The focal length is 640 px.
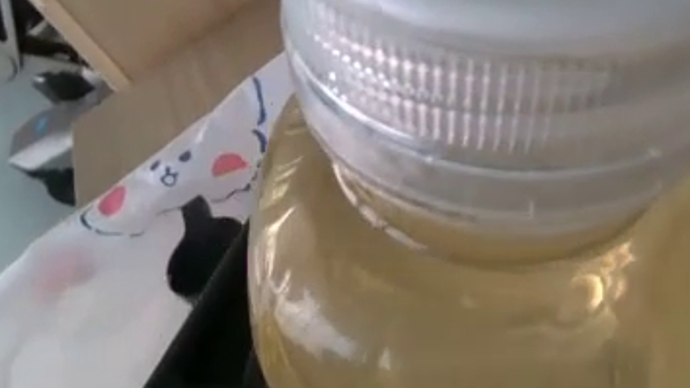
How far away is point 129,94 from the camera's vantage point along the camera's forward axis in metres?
0.626

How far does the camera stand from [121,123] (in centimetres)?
59.3

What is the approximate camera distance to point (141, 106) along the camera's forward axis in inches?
23.59

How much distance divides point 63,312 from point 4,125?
2.323 meters

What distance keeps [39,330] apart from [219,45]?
0.407 metres

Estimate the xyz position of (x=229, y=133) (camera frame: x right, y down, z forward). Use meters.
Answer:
(-0.038, -0.020, 0.221)

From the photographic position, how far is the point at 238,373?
83mm

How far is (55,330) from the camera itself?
0.261 metres

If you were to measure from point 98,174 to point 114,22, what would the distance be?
154 mm

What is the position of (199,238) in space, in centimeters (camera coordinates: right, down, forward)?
(-4.7, 1.5, 21.7)

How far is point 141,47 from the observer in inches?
24.85

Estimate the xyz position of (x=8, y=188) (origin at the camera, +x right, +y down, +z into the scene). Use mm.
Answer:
(-1000, -15, 2027)

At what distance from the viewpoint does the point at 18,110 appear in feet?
7.749

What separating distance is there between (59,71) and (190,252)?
1718mm

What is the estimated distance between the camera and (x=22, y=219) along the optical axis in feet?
6.164

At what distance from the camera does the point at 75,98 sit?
5.914 feet
